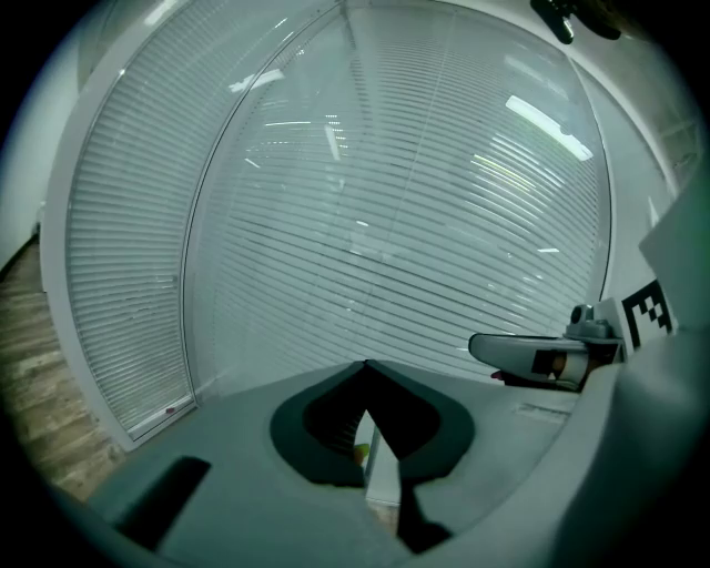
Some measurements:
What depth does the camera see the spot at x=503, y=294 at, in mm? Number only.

286

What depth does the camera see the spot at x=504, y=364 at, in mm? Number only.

107

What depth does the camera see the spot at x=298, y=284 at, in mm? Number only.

370

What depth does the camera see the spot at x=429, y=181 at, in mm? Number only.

297

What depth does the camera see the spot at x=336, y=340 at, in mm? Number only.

364

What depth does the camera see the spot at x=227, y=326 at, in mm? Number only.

425

